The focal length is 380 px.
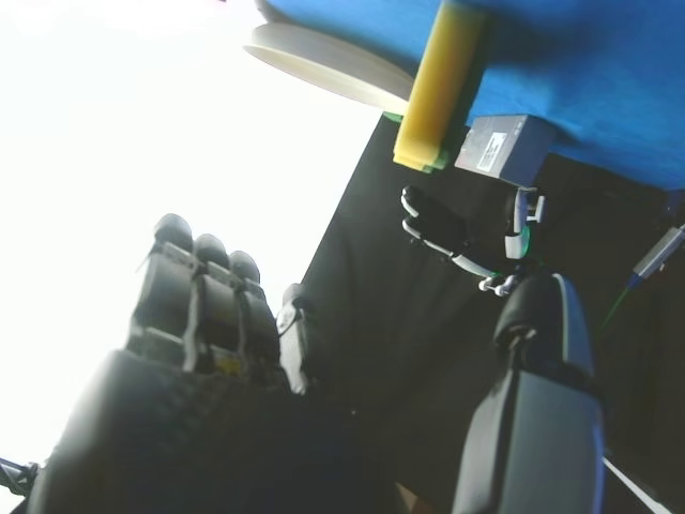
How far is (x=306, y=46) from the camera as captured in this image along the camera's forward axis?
0.229 m

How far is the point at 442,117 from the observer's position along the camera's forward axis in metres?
0.160

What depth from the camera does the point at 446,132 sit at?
0.534 feet

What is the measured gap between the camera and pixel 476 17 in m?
0.142
